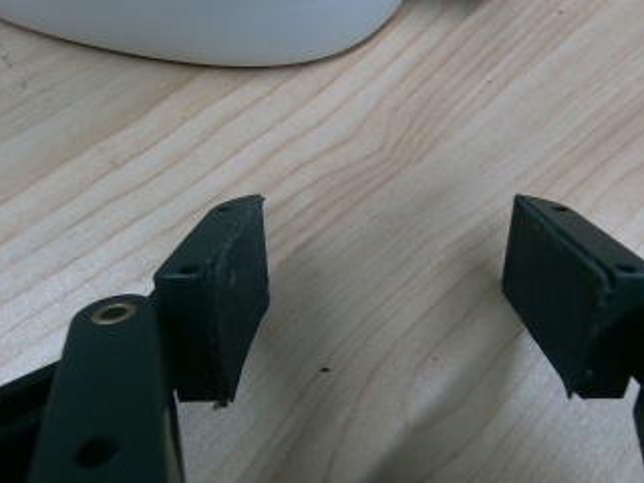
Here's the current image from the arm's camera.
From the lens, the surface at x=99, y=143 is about 13.1 cm away.
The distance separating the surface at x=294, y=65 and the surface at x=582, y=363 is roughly 11.8 cm.
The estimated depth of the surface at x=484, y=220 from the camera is 11.3 cm.
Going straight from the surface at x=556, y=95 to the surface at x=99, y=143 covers 13.8 cm.
